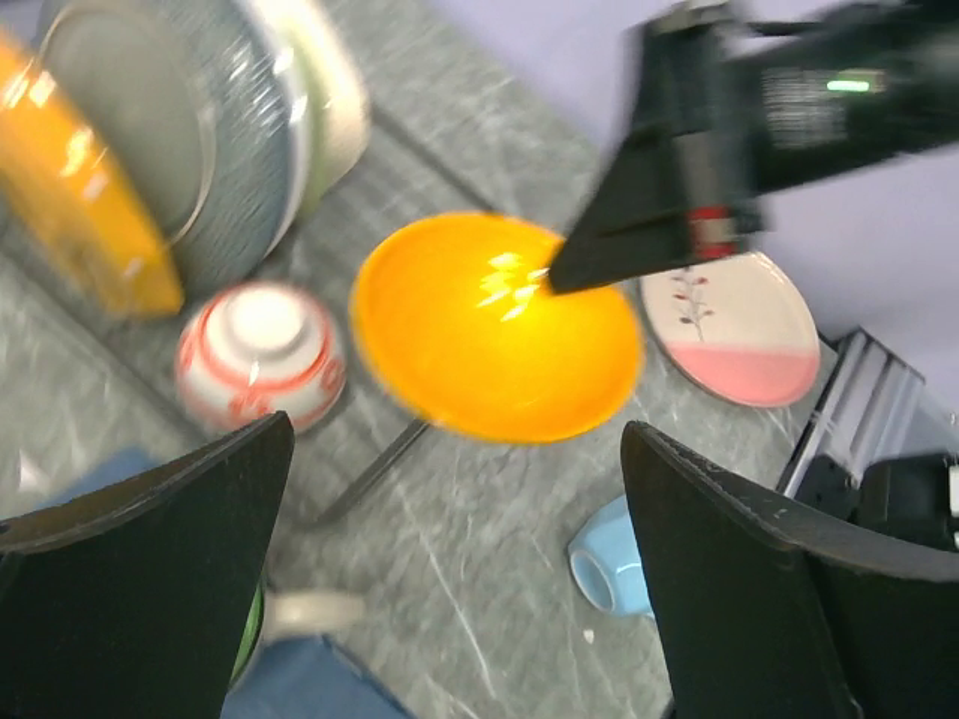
If the arm carries something sideways from the green-lined mug located at (280, 614) to the blue mug located at (604, 553), which direction does it move across the picture, right or left?
1. right
2. left
1
Hit the green-lined mug located at (280, 614) from its right side, as seen in the image: would it move toward the picture's middle?
1. no
2. yes
1
In the camera view, which side of the blue mug located at (604, 553), left or right, faces toward the gripper?
1. left
2. right
1
